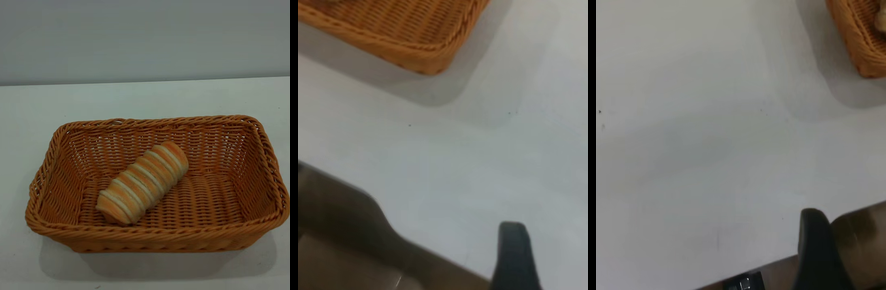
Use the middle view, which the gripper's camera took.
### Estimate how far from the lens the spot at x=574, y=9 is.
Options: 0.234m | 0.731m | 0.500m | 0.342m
0.500m

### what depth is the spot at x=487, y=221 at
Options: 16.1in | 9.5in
16.1in

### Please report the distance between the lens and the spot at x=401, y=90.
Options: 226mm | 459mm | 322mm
459mm

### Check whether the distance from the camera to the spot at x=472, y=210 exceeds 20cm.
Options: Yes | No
Yes

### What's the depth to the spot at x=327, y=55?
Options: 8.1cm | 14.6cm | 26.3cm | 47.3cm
47.3cm

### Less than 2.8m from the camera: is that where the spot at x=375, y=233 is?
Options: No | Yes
Yes

